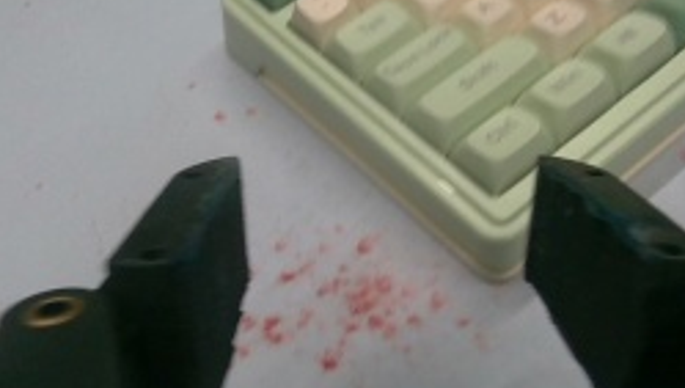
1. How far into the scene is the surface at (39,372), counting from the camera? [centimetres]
6.4 centimetres
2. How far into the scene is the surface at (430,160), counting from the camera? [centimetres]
16.1 centimetres
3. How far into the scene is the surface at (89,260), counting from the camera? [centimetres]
19.6 centimetres
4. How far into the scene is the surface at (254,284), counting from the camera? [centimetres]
17.7 centimetres
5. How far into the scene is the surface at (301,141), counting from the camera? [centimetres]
20.7 centimetres
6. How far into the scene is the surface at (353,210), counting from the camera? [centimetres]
18.5 centimetres
